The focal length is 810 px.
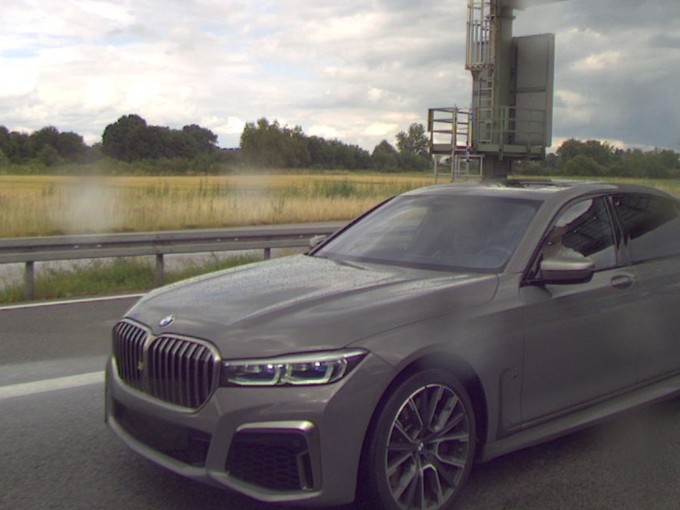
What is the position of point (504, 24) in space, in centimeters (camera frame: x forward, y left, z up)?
(2244, -455, 619)

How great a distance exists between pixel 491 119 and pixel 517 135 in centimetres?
89

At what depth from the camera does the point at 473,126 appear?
21686 millimetres

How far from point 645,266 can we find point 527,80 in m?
18.9

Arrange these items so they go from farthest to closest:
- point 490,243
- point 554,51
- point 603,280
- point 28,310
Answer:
point 554,51, point 28,310, point 490,243, point 603,280

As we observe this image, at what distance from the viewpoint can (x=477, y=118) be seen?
21.7 metres

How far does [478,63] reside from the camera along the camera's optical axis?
21.9m

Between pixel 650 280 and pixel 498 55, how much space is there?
61.0 ft

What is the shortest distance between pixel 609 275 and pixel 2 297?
8238mm

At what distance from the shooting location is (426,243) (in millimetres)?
6050

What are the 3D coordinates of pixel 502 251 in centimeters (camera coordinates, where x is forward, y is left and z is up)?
(485, -95, 3)

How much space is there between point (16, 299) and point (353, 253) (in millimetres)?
6250

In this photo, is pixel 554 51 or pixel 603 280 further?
pixel 554 51

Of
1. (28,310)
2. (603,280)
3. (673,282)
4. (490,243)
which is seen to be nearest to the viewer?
(603,280)

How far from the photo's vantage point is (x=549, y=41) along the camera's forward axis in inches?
876

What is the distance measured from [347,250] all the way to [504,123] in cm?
1656

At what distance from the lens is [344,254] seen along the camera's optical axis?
5.01 metres

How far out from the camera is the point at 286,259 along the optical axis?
196 inches

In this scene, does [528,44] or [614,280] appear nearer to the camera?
[614,280]

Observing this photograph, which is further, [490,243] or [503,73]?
[503,73]

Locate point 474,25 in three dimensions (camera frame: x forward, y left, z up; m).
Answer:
(21.95, -3.66, 6.05)

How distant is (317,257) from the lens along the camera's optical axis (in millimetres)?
4855

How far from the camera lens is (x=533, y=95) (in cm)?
2270
